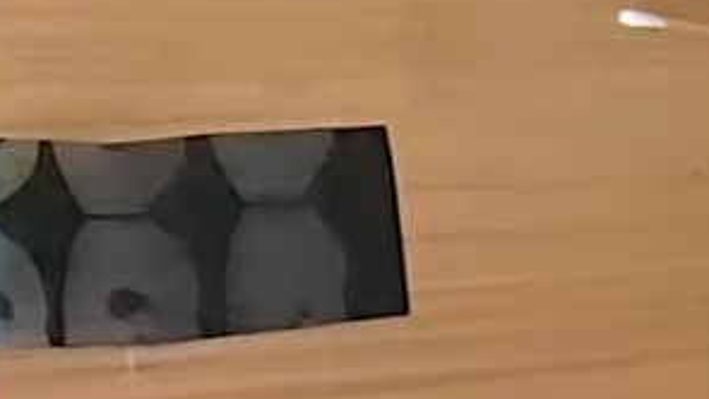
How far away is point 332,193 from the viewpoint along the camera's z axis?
428 mm

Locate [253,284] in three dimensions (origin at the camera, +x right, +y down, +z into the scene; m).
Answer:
(-0.030, 0.025, 0.417)

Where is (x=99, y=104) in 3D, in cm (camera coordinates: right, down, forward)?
(-7.7, -2.9, 42.3)

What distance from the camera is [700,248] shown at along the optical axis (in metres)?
0.445

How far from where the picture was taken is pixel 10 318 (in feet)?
1.310

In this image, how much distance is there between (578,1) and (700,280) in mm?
97

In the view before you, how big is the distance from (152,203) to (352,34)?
0.272ft

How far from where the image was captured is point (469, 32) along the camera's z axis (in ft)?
1.473

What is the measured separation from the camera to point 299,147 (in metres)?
0.431

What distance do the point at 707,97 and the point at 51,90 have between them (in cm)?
20.7

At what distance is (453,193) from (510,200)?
1.9cm

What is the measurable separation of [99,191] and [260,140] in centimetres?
5.1

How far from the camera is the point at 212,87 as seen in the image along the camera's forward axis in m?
0.432

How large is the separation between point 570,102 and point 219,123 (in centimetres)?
11.2

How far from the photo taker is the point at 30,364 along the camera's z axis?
398 millimetres

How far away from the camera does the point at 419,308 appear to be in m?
0.426

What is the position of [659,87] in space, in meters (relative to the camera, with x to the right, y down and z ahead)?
(0.098, -0.036, 0.454)

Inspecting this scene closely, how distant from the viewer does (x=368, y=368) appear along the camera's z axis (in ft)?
1.388
